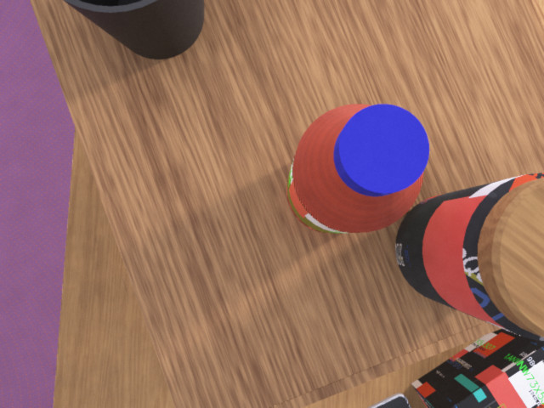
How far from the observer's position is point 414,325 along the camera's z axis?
0.28 meters

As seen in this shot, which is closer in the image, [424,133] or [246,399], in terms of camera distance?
[424,133]

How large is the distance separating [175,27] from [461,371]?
1.621 ft

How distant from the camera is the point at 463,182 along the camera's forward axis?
28.2 cm

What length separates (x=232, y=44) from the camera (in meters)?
0.29

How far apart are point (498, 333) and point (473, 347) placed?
0.114ft

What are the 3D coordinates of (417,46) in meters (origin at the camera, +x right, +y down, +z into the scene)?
(0.096, -0.104, 0.288)

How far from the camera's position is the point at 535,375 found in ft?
1.54

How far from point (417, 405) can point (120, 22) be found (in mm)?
558

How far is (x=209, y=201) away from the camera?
0.28 m

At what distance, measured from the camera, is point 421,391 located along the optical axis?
0.53 m

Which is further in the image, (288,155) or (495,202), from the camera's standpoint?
(288,155)

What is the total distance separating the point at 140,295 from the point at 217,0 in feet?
0.66

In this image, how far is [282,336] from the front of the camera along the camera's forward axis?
275 millimetres

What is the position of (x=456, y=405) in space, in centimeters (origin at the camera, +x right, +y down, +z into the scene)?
(19.8, 21.6, 46.6)

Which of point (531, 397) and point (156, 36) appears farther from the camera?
point (531, 397)

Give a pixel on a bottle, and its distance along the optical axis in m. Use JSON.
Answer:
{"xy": [363, 162], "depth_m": 0.144}

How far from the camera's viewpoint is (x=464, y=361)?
536mm
